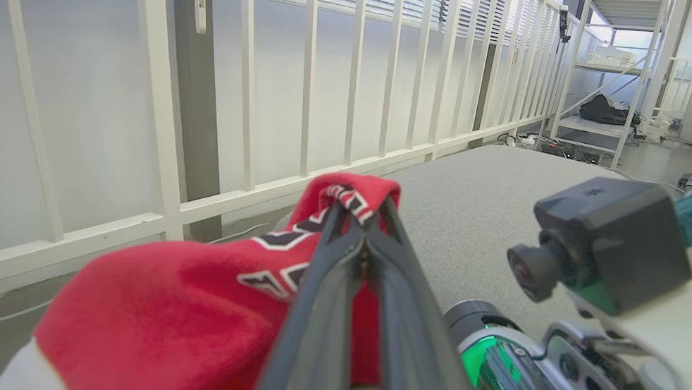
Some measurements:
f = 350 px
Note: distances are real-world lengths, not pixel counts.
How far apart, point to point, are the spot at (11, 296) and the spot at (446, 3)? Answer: ~170.5cm
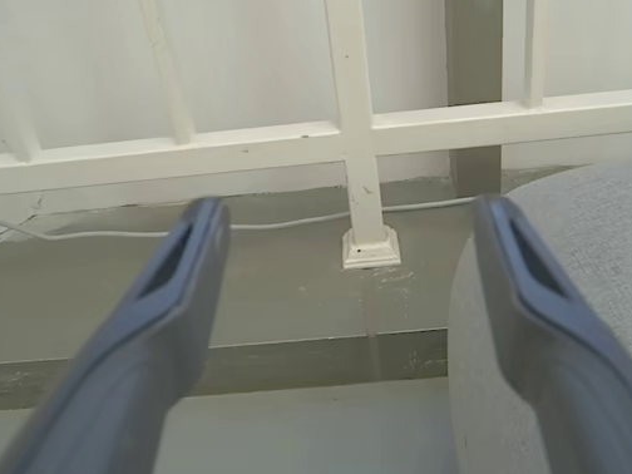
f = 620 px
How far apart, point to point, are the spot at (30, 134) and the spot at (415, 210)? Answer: ~50.6cm
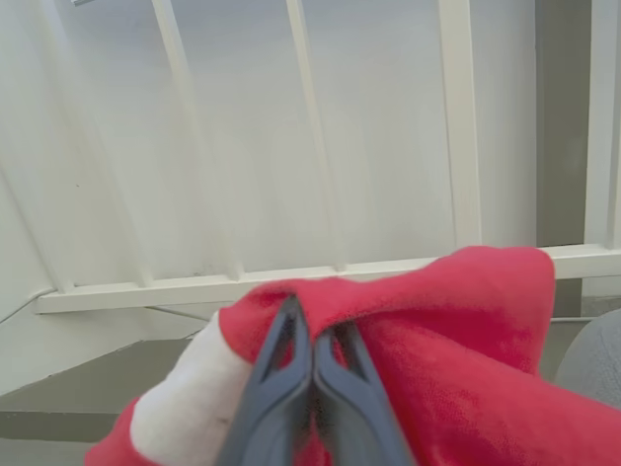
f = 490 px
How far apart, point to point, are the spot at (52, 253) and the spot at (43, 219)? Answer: ~6.8cm
